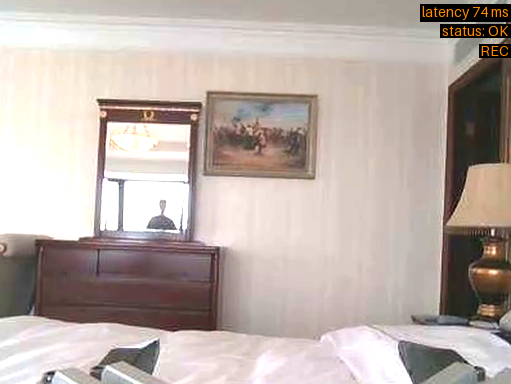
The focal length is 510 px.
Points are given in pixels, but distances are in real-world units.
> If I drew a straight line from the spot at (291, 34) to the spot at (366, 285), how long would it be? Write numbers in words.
One hundred ninety centimetres.
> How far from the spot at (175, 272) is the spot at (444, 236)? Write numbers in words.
One hundred eighty-seven centimetres.
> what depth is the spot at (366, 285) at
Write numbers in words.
Three hundred fifty-seven centimetres.
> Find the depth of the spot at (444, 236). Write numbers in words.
Three hundred fifty centimetres.
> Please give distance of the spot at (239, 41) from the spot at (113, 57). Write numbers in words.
Ninety-two centimetres.
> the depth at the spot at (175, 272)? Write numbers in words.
Three hundred eleven centimetres.
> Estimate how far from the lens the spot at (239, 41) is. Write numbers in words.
Three hundred seventy-five centimetres.
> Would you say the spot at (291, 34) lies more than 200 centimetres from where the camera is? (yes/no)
Yes.
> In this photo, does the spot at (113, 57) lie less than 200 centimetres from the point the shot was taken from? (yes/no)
No.
